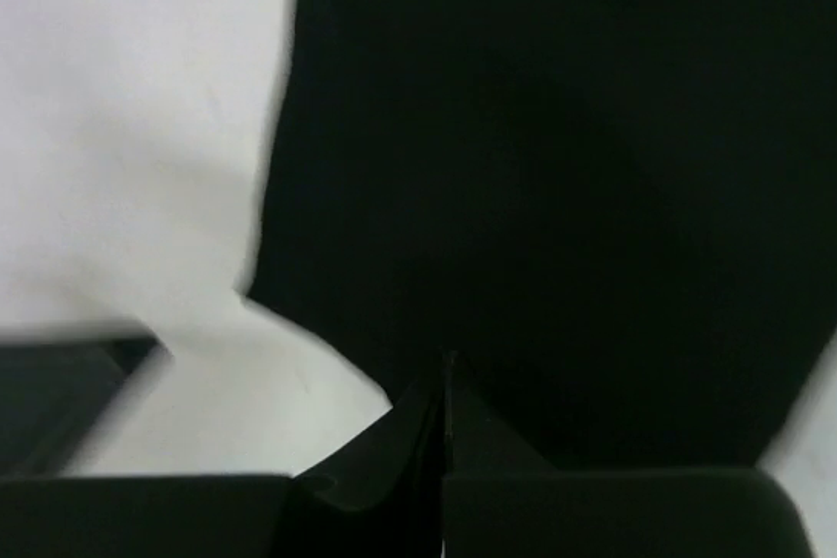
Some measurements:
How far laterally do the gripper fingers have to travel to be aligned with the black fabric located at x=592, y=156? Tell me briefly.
About 4.3 cm right.
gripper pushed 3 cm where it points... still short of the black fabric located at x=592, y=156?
Yes.
